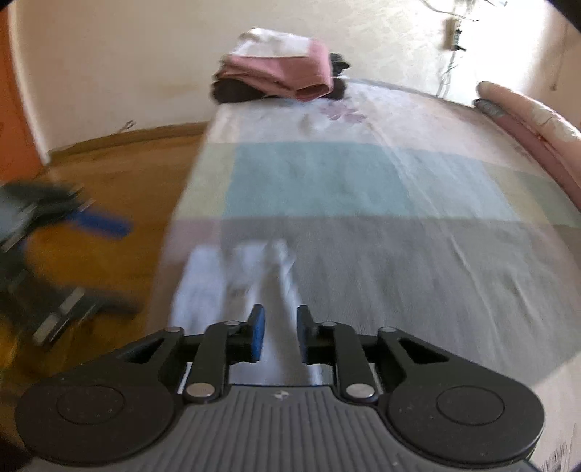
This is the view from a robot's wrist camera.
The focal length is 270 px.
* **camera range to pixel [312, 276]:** 24.3 centimeters.
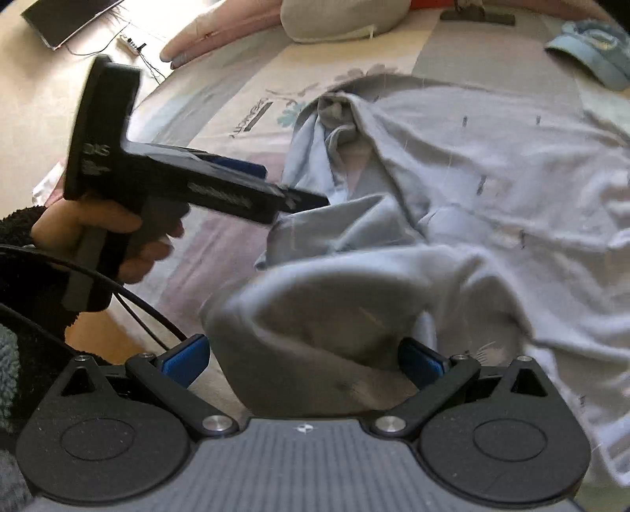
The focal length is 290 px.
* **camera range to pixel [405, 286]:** 12.1 centimeters.
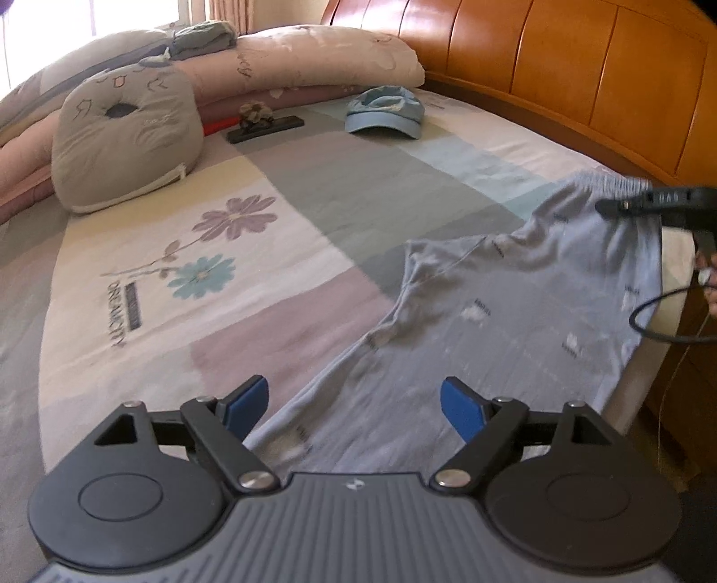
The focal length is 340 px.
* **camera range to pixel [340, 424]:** 20.9 centimeters.
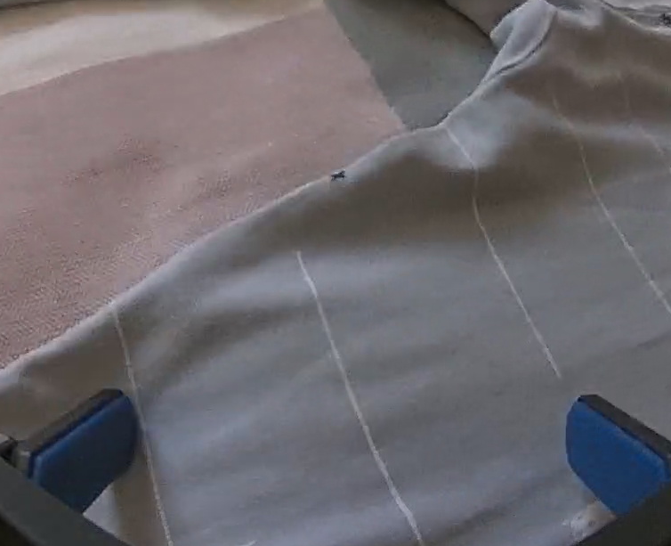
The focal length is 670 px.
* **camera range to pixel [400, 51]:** 22.4 centimeters.
